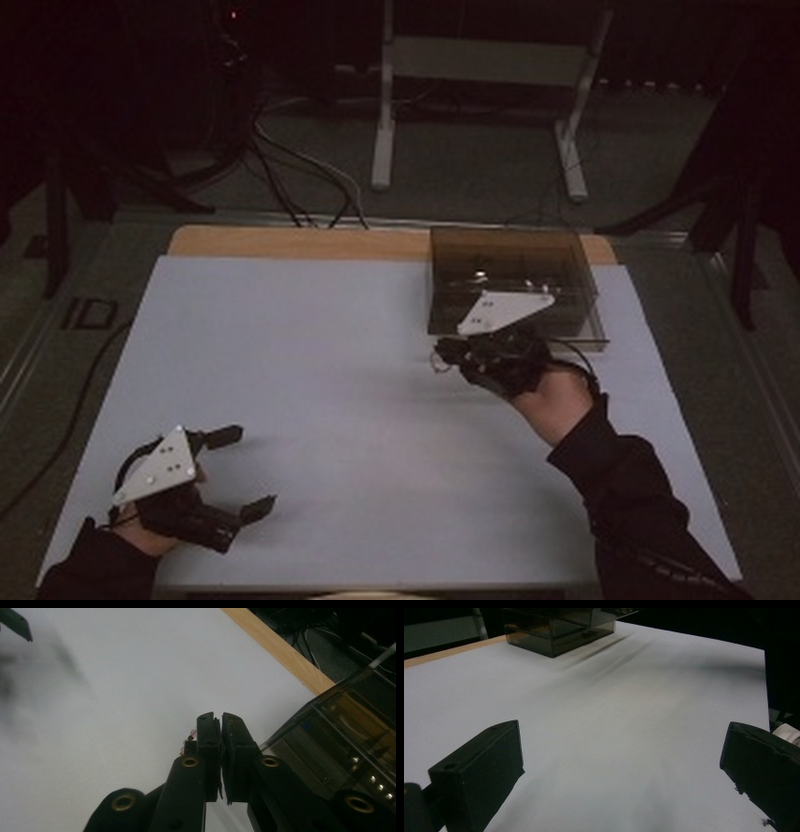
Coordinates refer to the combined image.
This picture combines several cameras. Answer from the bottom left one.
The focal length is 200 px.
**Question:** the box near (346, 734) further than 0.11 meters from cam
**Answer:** yes

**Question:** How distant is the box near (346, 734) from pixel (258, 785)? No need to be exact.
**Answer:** 0.18 meters

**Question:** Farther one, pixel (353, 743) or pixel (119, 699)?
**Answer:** pixel (119, 699)

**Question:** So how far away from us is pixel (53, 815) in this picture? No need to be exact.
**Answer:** 0.21 meters

